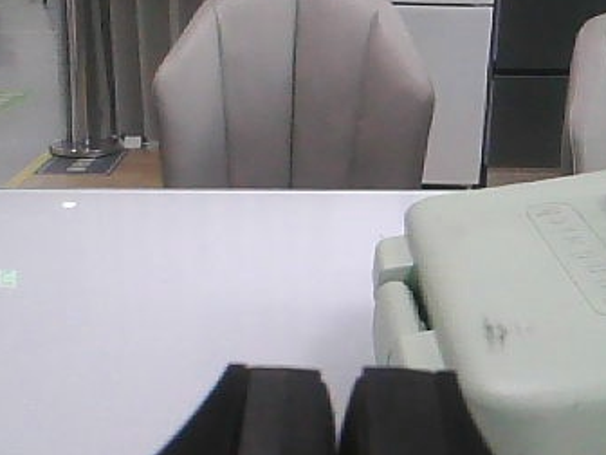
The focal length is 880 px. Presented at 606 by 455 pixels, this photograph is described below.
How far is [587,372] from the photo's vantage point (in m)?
0.353

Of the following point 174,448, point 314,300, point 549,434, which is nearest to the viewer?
point 174,448

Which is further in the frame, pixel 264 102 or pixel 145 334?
pixel 264 102

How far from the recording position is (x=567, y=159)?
1.327 m

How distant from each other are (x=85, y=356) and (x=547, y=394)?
0.343 meters

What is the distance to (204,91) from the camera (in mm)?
1592

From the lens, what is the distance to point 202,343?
60.8cm

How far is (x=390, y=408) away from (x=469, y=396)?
0.267 meters

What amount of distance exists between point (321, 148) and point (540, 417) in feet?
4.437

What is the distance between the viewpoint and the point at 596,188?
0.523m

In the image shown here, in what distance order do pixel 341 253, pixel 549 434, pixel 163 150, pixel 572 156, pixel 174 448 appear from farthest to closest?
pixel 163 150
pixel 572 156
pixel 341 253
pixel 549 434
pixel 174 448

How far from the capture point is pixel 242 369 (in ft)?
0.378

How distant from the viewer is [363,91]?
162.5 cm

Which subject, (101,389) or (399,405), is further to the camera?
(101,389)

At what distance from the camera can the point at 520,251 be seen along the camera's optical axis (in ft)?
1.524

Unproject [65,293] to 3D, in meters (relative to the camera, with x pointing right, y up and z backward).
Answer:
(-0.182, -0.051, -0.691)

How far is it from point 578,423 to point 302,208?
0.567 m

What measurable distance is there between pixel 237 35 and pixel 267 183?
0.283 meters

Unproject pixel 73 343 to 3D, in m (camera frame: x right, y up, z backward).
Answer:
(-0.156, -0.079, -0.609)

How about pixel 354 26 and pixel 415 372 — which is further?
pixel 354 26

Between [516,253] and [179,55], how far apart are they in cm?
118.1

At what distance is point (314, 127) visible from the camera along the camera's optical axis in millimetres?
1674

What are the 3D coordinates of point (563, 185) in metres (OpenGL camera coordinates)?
(0.161, 0.026, -0.539)
